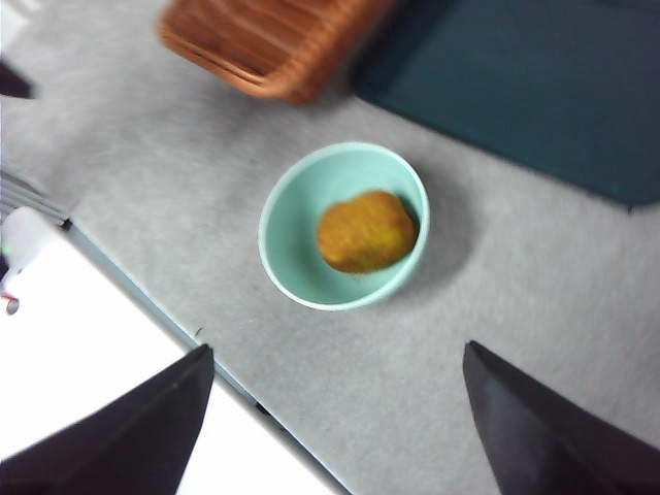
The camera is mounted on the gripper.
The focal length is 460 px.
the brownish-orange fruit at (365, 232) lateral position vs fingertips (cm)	right by 2
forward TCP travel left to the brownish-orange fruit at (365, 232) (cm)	19
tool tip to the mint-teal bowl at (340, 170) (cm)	24
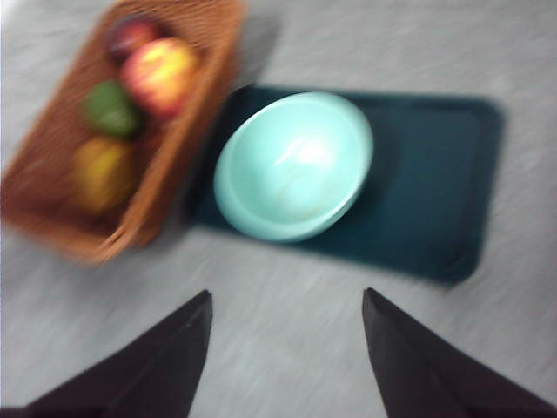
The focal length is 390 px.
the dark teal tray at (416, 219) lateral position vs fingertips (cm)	right by 11
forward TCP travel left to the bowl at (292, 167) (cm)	25
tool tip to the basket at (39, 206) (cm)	41
